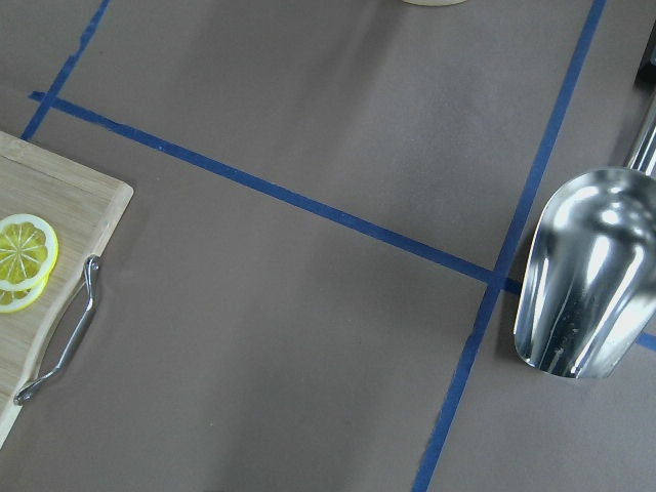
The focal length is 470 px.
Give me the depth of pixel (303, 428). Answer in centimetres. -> About 33.8 cm
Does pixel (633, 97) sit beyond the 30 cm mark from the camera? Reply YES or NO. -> YES
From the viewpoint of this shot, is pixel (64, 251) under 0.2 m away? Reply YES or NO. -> NO
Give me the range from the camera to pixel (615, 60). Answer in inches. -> About 15.2 in
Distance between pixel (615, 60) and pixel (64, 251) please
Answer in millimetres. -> About 464 mm
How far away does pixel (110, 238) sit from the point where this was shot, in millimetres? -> About 376 mm
